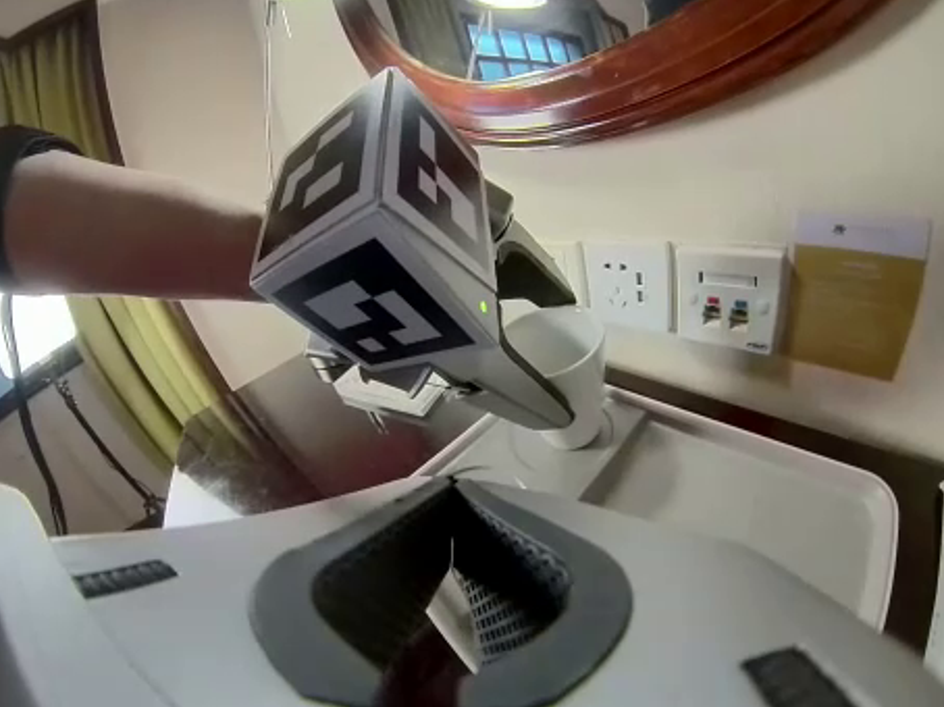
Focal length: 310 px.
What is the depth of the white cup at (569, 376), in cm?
24.3
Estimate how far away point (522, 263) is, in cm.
20.8
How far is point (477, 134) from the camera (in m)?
0.323
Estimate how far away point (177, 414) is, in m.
0.986
